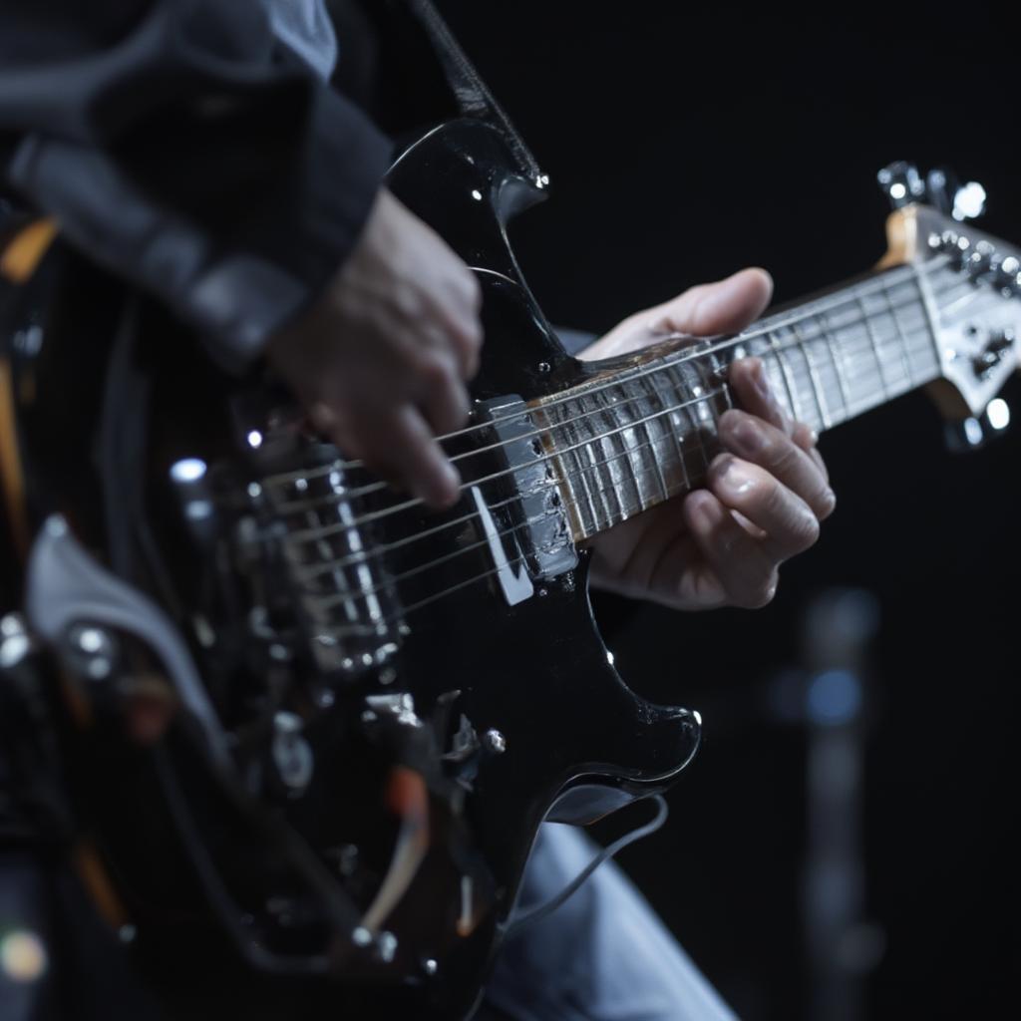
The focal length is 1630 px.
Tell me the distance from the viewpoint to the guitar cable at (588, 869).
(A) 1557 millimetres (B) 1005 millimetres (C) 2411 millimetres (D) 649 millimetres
D

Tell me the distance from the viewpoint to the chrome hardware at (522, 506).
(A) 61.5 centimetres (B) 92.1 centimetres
A

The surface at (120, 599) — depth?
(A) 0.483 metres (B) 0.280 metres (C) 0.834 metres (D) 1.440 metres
A

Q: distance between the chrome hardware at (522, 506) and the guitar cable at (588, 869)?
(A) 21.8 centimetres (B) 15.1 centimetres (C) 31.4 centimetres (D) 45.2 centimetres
B

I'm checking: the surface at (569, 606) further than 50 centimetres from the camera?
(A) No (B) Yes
B

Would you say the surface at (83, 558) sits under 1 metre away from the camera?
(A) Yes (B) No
A

